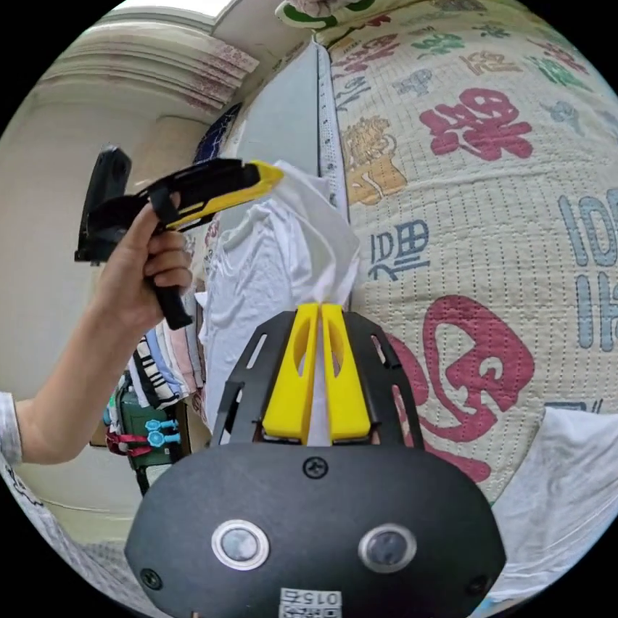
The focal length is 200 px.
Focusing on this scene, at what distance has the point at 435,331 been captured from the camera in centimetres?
18.7

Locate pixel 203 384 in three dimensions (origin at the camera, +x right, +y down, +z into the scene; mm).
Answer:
(-438, 307, 745)

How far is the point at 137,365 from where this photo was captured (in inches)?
21.88

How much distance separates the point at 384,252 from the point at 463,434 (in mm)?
229

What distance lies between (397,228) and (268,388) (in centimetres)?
23.8

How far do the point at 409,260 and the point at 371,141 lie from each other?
21.5cm

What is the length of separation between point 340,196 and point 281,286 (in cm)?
18.2

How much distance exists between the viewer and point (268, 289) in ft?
1.270

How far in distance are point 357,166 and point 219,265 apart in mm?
495

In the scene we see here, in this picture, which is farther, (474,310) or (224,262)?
(224,262)

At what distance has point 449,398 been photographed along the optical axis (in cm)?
16.7

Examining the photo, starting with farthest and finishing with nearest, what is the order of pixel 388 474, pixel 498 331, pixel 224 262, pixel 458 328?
pixel 224 262
pixel 458 328
pixel 498 331
pixel 388 474

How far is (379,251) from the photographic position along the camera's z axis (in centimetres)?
24.5

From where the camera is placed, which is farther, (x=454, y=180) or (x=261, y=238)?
(x=261, y=238)

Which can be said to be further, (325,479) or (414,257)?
(414,257)

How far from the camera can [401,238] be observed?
8.76 inches

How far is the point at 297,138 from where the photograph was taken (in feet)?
1.250

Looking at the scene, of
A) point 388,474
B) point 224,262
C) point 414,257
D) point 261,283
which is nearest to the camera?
point 388,474

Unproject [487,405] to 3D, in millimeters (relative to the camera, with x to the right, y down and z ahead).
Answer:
(172, 93, 136)

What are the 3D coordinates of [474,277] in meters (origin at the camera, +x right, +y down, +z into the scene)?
(0.163, -0.032, 0.159)

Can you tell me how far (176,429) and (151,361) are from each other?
83.3cm

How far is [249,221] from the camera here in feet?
1.502

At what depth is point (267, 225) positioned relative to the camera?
1.342ft
